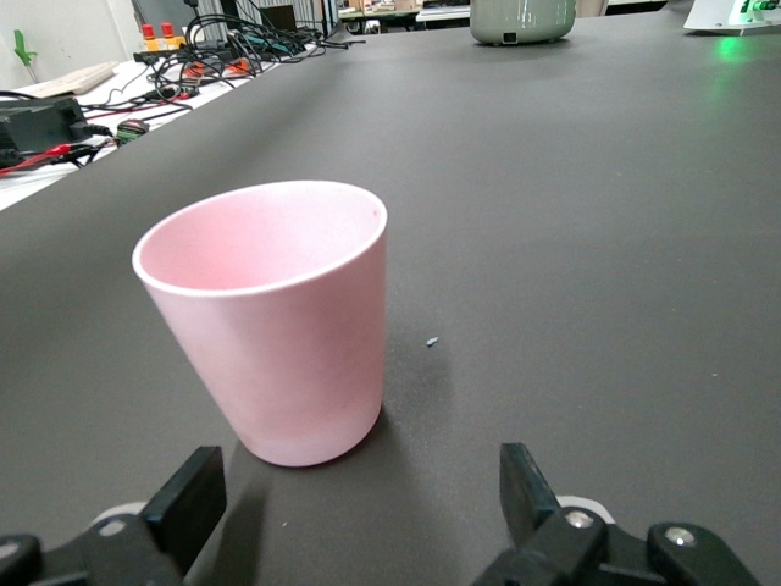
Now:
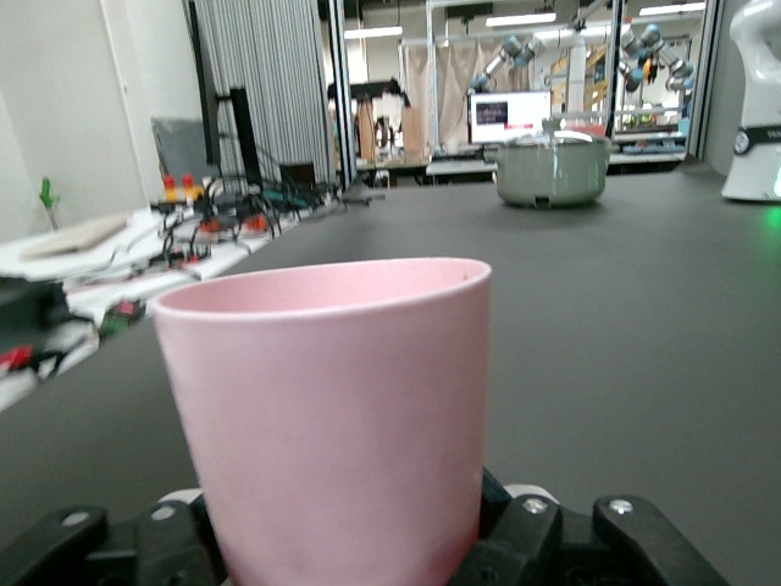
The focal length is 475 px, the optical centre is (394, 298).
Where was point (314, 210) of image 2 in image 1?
[294, 54]
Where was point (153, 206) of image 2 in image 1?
[136, 56]
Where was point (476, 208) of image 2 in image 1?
[450, 47]
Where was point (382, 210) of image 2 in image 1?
[360, 51]
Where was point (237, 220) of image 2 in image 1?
[220, 63]
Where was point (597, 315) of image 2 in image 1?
[507, 114]
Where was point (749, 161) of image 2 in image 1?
out of view
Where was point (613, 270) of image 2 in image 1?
[541, 87]
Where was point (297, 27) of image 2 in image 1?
out of view
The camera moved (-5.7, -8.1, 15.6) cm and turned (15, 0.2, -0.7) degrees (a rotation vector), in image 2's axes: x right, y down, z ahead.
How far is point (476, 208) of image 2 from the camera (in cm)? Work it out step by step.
Match in image 1: (450, 47)
Lens distortion: small
Without the rotation = (450, 47) rotated by (-15, -0.2, 0.7) degrees = (445, 190)
Parallax in x = 445 − 476 = -31 px
Pixels from centre = 445 − 394 = 51 px
Depth = (focal length × move right − pixels from centre × move ahead) / parallax = (475 × (-5.7) − 51 × 15.6) / (-31) = (-2707.5 − 795.6) / (-31) = -3503.1 / (-31) = 113.0 cm
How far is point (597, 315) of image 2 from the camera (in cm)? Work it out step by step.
Match in image 1: (507, 114)
Lens distortion: small
Without the rotation = (507, 114) rotated by (-15, -0.2, 0.7) degrees = (500, 248)
Parallax in x = 500 − 597 = -97 px
Pixels from centre = 500 − 394 = 106 px
Depth = (focal length × move right − pixels from centre × move ahead) / parallax = (475 × (-5.7) − 106 × 15.6) / (-97) = (-2707.5 − 1653.6) / (-97) = -4361.1 / (-97) = 45.0 cm
